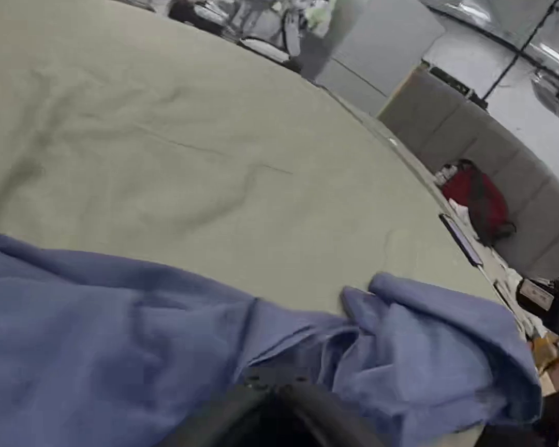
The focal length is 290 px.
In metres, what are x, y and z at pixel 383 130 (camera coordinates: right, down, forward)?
(0.438, -0.396, 1.157)

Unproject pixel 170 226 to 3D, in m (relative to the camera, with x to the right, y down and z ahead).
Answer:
(-0.072, 0.002, 0.184)

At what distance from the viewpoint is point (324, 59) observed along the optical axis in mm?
2995

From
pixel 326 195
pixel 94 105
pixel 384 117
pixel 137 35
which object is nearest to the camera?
pixel 94 105

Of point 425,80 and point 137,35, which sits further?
point 425,80

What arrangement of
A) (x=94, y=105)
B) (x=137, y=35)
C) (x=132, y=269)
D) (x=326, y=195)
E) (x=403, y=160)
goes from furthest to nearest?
(x=403, y=160) → (x=137, y=35) → (x=326, y=195) → (x=94, y=105) → (x=132, y=269)

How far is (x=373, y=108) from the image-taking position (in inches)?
134.14

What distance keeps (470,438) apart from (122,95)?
48.6 cm

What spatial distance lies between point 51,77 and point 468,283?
2.215 feet

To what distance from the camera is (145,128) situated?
0.812 feet

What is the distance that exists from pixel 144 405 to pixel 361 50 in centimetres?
353.9

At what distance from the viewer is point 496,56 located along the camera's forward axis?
4774mm

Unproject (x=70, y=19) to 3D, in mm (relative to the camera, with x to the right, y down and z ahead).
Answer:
(-385, -386, 370)

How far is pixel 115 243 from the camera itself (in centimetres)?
15.2

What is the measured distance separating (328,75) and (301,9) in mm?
854

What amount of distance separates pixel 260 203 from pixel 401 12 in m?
3.487

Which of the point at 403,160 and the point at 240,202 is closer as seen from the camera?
the point at 240,202

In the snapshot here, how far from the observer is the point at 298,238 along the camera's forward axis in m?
0.255

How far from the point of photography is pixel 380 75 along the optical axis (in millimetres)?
3085

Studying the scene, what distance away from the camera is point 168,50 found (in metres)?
0.466

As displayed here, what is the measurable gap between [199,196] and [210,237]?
0.042m

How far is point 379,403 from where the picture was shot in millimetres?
118
